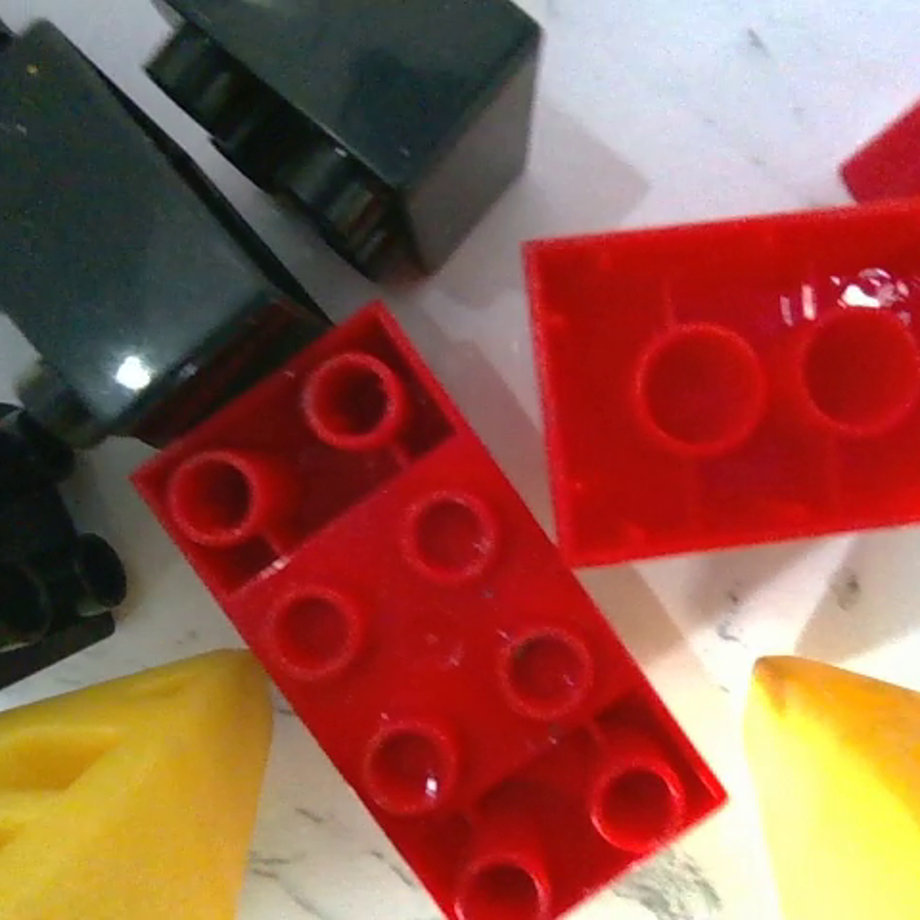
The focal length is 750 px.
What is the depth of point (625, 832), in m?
0.072
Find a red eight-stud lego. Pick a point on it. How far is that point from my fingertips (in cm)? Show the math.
Where the fingertips would meet: at (507, 690), depth ≈ 9.5 cm
Red eight-stud lego: at (436, 633), depth ≈ 7.1 cm
Ahead = object depth - fingertip depth = 7.1 - 9.5 = -2.4 cm
Right of the fingertips ≈ -0.7 cm
Down from the fingertips ≈ -1.3 cm
Straight-line distance = √(ahead² + right² + down²) = √((-2.4)² + (-0.7)² + (-1.3)²) = 2.8 cm
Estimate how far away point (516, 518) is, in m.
0.071
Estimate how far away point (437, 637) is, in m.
0.071
